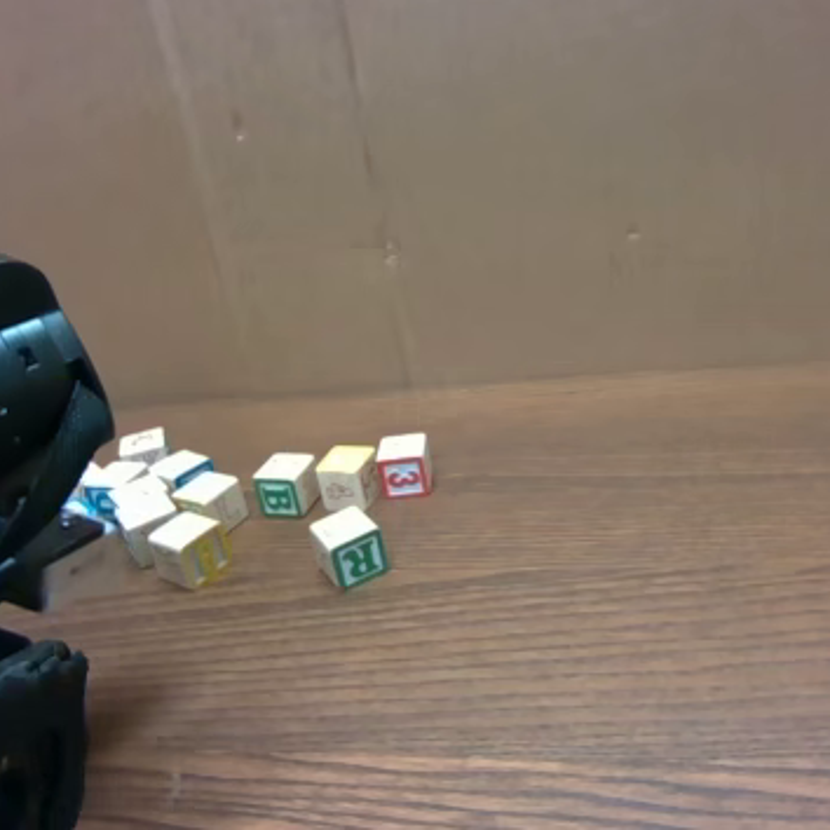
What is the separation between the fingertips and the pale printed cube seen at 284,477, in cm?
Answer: 40.3
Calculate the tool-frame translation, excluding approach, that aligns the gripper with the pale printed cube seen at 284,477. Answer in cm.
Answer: 13.0 to the left and 16.8 down
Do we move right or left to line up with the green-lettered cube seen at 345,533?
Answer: left
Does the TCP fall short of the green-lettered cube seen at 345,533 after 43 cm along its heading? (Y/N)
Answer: N
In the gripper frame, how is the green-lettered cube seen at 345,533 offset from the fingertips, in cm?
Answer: 7.8 to the left, 16.1 down and 27.0 forward
